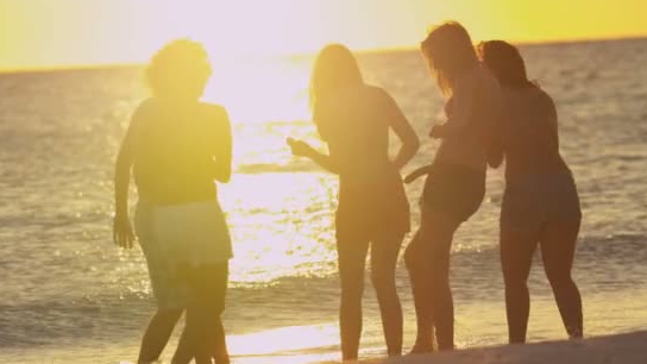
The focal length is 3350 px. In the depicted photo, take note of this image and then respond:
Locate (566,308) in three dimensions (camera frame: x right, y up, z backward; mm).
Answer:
(1296, -675, -17860)

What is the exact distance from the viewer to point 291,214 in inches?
2061

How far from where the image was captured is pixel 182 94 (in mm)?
16281

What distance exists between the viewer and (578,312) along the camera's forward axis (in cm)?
1792

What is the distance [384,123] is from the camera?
17282 millimetres

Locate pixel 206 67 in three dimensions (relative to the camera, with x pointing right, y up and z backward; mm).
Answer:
(-569, 558, -16281)

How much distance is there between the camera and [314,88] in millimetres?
17454

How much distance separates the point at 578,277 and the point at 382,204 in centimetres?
1407

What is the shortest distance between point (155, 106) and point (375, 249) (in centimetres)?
176

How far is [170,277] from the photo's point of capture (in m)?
16.4

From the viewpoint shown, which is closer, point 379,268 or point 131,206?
point 379,268

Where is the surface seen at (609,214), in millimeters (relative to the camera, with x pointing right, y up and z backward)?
(3902, -446, -45722)

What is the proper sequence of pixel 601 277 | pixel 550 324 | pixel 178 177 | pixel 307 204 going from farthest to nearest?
pixel 307 204, pixel 601 277, pixel 550 324, pixel 178 177

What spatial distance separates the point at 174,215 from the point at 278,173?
63721 mm

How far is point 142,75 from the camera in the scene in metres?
16.6

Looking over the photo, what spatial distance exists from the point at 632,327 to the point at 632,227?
1744cm

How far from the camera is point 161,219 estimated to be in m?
16.2

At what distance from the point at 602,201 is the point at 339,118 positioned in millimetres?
33248

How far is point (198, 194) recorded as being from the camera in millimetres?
16296

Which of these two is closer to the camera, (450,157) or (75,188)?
(450,157)

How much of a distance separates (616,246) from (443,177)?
64.6ft

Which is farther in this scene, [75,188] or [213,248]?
[75,188]

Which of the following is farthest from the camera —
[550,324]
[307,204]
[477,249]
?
[307,204]
